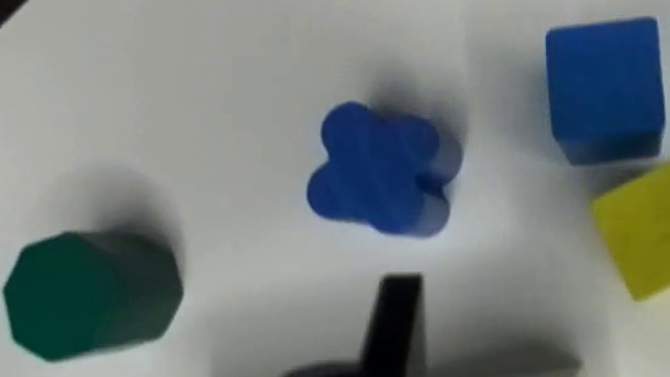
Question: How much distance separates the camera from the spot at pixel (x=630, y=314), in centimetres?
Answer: 28.0 centimetres

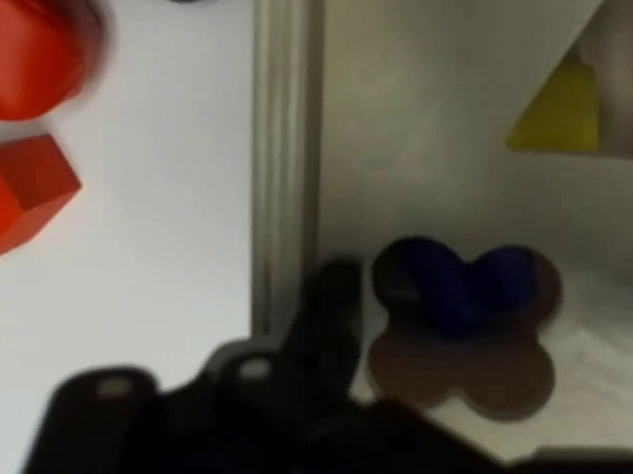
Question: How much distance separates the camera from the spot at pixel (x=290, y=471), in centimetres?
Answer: 12.1 centimetres

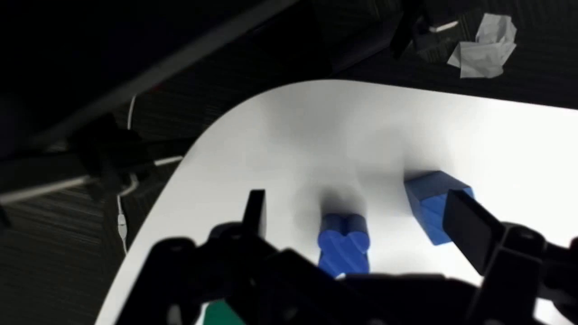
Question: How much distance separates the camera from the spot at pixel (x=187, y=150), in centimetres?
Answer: 28.4 centimetres

